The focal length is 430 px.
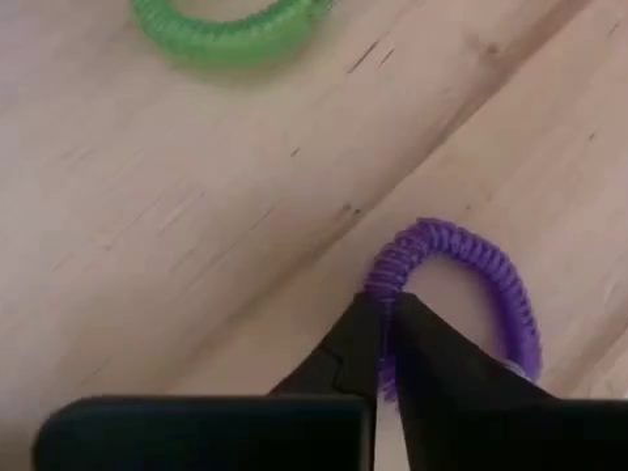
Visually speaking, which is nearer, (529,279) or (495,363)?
(495,363)

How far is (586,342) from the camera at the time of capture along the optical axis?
0.099 metres

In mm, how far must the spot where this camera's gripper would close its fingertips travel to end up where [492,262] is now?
28

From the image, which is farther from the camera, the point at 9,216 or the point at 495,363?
the point at 9,216

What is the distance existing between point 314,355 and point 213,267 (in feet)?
0.109

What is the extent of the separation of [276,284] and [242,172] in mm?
25

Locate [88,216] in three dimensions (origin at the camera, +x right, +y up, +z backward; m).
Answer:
(-0.046, 0.004, -0.092)

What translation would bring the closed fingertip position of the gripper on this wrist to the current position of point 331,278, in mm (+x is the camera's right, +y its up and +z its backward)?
(-16, 10, 13)

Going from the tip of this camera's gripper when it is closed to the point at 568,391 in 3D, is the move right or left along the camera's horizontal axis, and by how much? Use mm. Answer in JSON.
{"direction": "right", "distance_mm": 43}

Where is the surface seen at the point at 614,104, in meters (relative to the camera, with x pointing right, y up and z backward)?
(0.074, 0.033, -0.098)

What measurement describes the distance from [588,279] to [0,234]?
132 mm

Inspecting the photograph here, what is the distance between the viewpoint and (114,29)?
0.298 ft

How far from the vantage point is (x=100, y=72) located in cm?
9.1

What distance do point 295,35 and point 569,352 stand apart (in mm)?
99

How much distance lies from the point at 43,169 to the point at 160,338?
42 millimetres

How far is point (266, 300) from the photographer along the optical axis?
0.094 meters

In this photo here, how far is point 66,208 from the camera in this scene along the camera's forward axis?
91mm

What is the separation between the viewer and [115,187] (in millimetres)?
92

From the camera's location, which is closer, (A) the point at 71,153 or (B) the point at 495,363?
(B) the point at 495,363

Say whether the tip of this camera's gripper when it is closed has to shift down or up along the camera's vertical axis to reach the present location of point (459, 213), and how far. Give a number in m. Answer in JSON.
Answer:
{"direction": "up", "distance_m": 0.024}

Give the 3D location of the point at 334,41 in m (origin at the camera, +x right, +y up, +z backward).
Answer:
(0.005, 0.043, -0.094)

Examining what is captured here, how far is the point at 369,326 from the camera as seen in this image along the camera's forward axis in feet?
0.275

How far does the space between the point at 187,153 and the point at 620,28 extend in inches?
4.23

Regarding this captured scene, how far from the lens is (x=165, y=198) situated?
0.303ft

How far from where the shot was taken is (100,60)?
9.1 cm
